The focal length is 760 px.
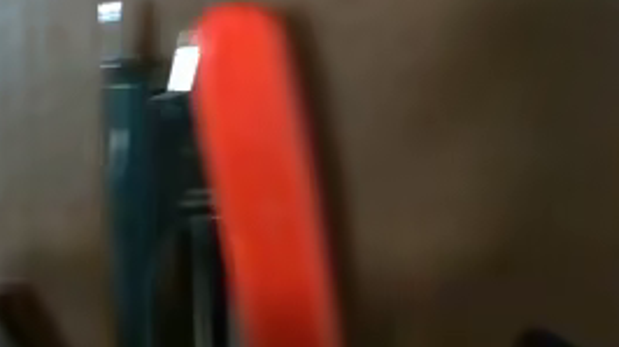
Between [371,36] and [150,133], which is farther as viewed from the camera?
[371,36]

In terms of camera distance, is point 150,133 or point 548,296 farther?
point 548,296

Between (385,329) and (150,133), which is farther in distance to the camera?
(385,329)

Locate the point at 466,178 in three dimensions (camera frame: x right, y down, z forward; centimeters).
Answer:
(2.8, 0.0, 15.0)

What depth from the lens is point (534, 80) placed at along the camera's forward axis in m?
0.149

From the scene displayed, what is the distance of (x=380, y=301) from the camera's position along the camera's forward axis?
5.97 inches

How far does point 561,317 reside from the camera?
0.160m

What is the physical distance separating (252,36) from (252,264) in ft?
0.118

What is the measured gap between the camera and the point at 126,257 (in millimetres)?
128

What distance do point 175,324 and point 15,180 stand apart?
39 millimetres

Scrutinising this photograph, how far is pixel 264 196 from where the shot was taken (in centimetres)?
12.1

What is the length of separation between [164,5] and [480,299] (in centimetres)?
8.1

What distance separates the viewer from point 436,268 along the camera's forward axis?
0.153m

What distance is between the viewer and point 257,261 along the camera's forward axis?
0.123 metres

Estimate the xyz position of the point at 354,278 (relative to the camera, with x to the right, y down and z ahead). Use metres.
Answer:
(0.008, 0.019, 0.150)

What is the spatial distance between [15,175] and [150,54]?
1.32 inches

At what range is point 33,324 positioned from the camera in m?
0.138

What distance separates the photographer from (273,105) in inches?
4.67

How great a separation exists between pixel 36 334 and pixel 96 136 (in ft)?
0.130

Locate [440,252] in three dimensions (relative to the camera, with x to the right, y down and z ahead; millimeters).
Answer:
(23, 14, 152)

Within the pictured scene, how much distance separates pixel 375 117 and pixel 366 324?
0.130 feet
